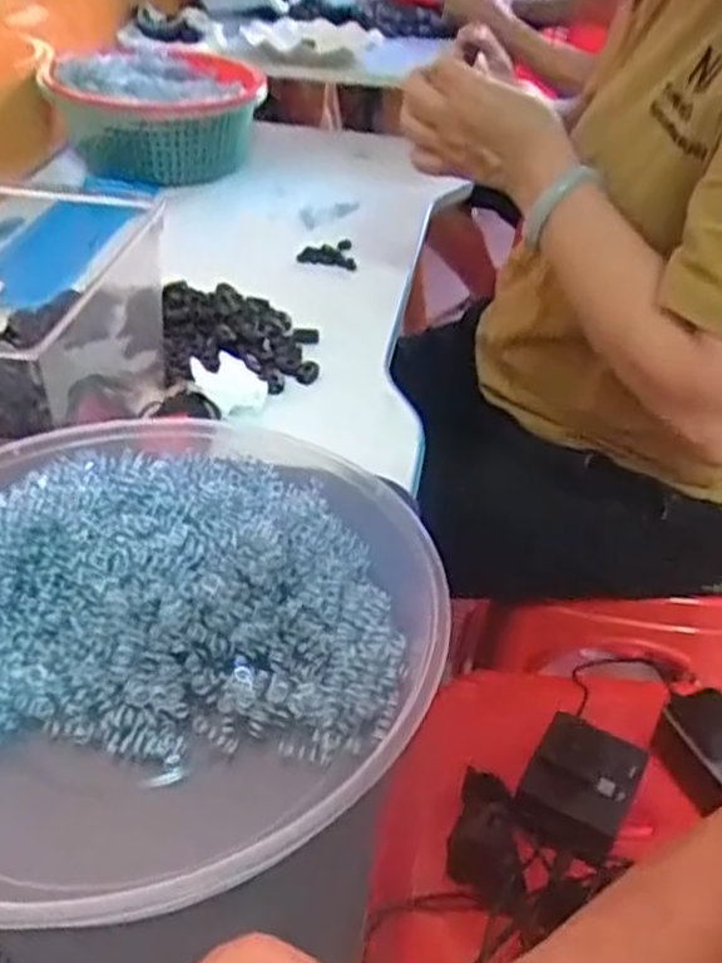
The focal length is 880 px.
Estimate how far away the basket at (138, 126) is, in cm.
100.9
